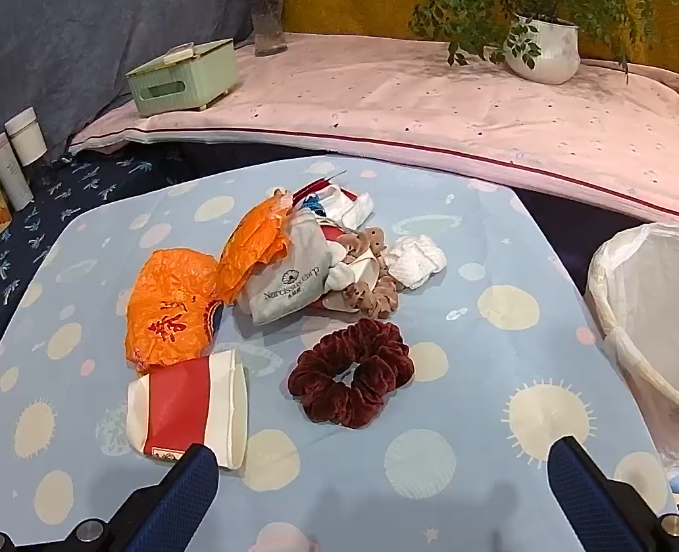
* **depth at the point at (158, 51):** 94.3 centimeters
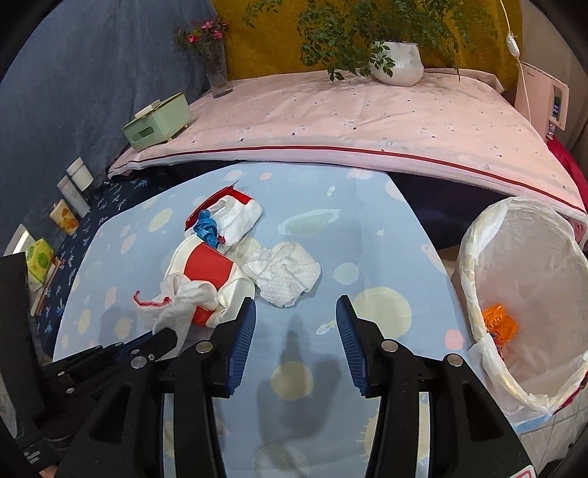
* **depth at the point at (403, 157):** 26.3 centimeters
